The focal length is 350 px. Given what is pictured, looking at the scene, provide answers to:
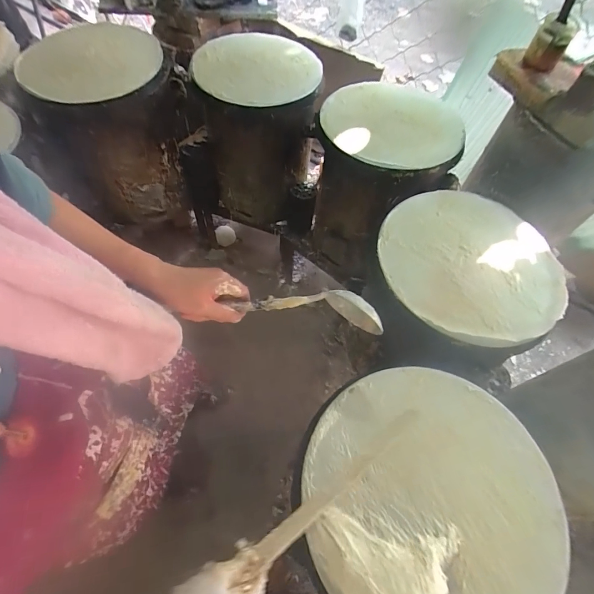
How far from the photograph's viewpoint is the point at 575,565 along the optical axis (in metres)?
1.230

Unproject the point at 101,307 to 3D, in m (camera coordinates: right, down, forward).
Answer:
(-0.154, 0.009, 0.278)

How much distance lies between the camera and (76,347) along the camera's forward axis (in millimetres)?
262

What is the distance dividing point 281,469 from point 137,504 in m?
0.687

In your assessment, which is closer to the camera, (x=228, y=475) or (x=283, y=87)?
(x=283, y=87)

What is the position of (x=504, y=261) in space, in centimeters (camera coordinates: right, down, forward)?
(44.2, -7.5, 75.5)

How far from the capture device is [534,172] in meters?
0.986

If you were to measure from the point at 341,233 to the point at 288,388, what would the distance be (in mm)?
608

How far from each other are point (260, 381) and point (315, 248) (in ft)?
1.770

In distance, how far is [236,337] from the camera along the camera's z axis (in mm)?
1419

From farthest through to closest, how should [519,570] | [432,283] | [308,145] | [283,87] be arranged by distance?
1. [308,145]
2. [283,87]
3. [432,283]
4. [519,570]

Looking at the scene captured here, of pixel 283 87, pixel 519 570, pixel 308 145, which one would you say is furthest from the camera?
pixel 308 145

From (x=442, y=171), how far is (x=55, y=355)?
3.098 feet

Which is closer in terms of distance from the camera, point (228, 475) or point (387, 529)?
point (387, 529)

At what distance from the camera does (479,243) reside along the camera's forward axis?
76.1cm

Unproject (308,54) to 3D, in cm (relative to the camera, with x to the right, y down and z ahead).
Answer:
(3.7, -75.4, 110.1)

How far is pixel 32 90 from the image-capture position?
92.9 centimetres

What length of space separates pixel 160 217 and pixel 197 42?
59.9 cm

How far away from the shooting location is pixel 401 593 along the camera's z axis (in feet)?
1.470

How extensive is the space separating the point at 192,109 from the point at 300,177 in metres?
0.415

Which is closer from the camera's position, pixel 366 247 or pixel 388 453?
pixel 388 453

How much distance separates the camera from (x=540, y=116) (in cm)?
91.5

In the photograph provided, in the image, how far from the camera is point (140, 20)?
4.216ft
